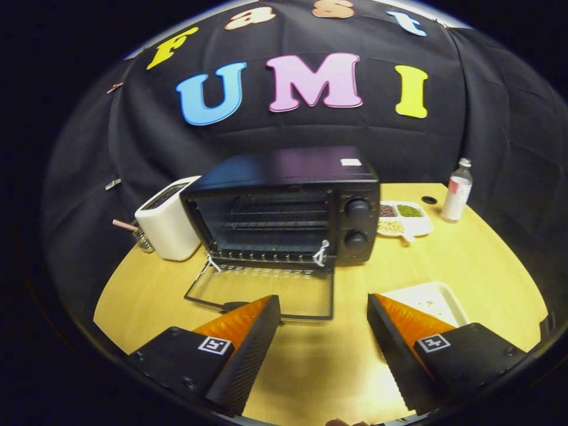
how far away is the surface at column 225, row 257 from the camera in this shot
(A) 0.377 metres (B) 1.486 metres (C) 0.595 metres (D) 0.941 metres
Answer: (A)
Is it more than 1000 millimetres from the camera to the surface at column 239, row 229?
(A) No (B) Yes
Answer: (A)
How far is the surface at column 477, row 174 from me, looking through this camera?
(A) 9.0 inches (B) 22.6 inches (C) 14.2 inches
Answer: (B)
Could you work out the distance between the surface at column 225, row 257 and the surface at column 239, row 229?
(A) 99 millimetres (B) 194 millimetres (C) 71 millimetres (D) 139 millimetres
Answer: (A)
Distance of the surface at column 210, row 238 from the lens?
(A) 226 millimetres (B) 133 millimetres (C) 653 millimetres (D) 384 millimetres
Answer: (D)
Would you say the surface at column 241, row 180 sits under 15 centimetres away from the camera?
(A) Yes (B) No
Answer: (B)
